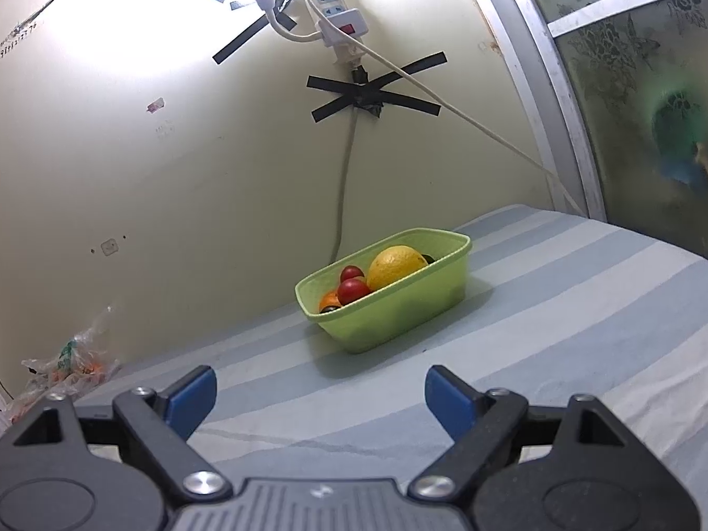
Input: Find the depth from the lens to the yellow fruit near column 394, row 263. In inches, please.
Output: 13.7 in.
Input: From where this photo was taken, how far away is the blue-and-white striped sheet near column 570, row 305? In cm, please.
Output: Roughly 26.3 cm.
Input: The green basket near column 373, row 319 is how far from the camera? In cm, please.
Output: 33.8 cm, roughly.
